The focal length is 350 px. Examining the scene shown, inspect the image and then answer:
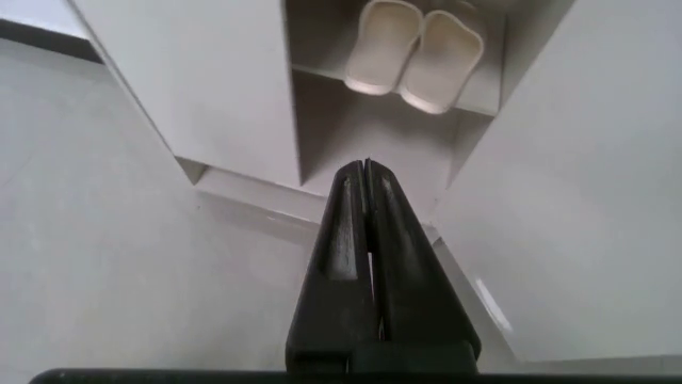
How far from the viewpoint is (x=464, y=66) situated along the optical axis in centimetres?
51.4

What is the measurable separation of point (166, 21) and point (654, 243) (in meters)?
0.557

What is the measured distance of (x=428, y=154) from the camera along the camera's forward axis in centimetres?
73.8

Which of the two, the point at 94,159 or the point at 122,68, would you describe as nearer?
the point at 122,68

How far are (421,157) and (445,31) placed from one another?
0.884 feet

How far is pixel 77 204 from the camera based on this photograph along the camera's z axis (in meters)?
0.833

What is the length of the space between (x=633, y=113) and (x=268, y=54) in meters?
0.368

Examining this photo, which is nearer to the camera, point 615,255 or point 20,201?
point 615,255

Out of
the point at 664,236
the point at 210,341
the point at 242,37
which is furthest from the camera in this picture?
the point at 210,341

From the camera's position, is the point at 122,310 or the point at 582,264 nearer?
the point at 582,264

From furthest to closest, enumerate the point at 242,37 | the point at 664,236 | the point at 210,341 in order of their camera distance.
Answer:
the point at 210,341, the point at 242,37, the point at 664,236

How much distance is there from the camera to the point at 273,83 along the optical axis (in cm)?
46.4

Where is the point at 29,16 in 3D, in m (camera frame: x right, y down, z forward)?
(-0.838, -0.468, 0.956)

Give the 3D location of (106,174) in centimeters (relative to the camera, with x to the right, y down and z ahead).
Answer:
(-57.7, -3.7, 86.9)

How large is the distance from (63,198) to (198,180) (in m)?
0.330

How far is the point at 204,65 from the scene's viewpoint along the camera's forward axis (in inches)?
18.47

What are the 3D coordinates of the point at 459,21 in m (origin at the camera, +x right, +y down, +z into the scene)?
(0.175, -0.241, 0.504)

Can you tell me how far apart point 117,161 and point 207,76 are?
0.556 m

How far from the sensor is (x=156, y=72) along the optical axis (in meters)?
0.506

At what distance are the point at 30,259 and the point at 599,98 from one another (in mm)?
1052

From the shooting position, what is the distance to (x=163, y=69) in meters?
0.497

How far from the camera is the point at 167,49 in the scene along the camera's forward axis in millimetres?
460

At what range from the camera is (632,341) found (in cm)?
36.6
